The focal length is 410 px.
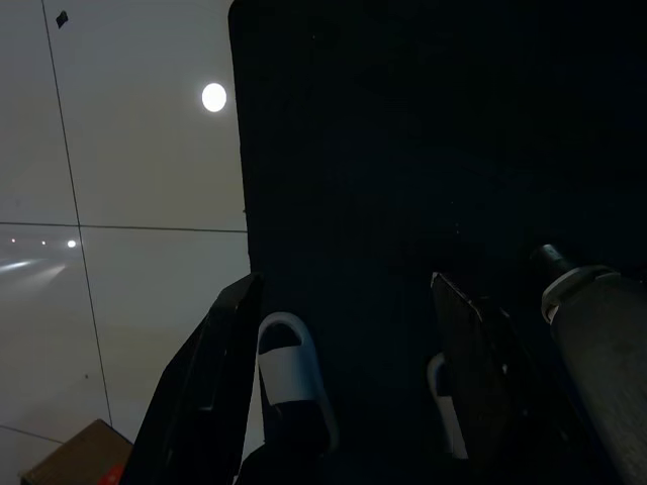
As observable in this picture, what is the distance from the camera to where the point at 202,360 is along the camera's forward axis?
0.246ft

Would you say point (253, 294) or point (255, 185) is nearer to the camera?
point (253, 294)

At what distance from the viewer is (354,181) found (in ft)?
1.894

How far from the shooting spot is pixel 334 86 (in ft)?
1.835

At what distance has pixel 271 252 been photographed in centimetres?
63.4

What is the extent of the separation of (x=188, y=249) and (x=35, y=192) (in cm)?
36.9

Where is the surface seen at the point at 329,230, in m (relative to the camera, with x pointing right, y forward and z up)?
(0.001, 0.601, 0.017)

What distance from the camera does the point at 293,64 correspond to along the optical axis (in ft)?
1.861

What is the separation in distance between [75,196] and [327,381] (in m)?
0.576

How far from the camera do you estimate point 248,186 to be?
24.37 inches

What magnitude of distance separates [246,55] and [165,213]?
0.293 metres

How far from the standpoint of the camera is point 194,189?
656mm

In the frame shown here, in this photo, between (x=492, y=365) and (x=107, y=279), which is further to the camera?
(x=107, y=279)

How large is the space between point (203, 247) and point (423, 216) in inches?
14.05

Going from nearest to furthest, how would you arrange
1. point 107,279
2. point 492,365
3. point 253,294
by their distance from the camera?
1. point 492,365
2. point 253,294
3. point 107,279

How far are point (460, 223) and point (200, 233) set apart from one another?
0.407 metres

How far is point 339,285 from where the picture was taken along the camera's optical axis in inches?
24.18

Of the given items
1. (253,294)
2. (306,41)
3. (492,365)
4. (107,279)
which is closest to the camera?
(492,365)

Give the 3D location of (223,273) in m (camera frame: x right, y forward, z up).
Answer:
(-0.171, 0.666, -0.051)

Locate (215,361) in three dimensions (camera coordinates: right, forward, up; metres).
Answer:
(-0.021, 0.074, -0.022)

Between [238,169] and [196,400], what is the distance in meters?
0.577

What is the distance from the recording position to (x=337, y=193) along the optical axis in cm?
58.8

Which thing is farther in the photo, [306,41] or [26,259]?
[26,259]
